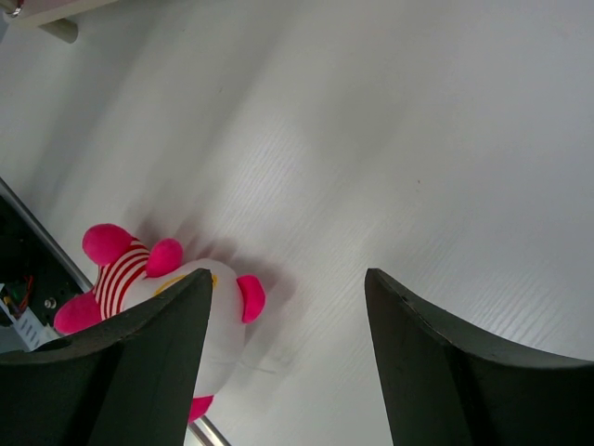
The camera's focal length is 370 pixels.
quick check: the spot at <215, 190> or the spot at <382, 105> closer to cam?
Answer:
The spot at <382, 105>.
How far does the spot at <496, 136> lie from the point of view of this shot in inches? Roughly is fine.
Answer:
11 inches.
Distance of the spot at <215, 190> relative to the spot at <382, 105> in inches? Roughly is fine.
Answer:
7 inches.
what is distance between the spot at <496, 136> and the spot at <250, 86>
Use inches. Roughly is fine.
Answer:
9 inches.
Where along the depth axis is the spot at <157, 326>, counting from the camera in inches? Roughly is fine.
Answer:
3 inches.
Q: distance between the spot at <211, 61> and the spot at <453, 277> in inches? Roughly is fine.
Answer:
12 inches.
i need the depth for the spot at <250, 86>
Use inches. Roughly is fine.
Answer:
14 inches.
